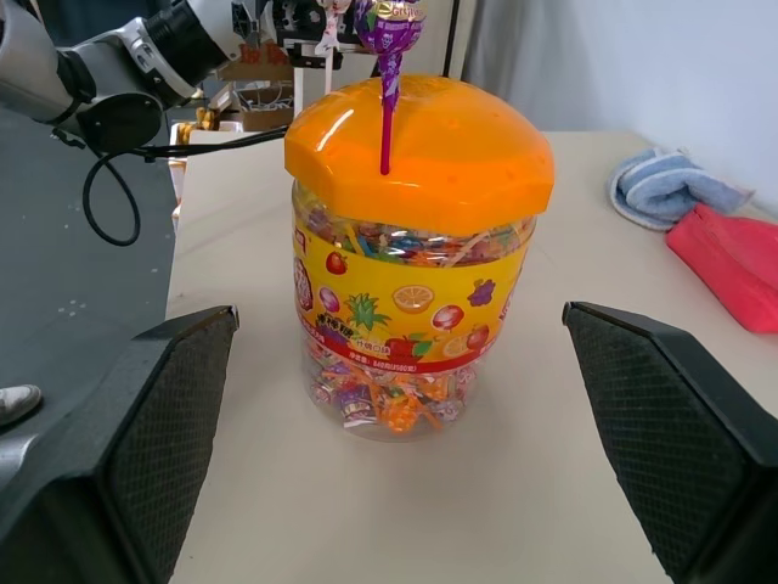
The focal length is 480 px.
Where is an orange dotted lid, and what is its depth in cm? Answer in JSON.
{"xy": [471, 173], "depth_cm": 21.1}
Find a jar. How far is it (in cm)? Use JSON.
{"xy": [409, 256], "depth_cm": 23.0}
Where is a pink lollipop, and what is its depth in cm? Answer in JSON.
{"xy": [387, 24], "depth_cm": 17.2}
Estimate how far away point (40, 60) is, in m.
0.289
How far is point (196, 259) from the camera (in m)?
0.452
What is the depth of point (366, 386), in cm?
29.9
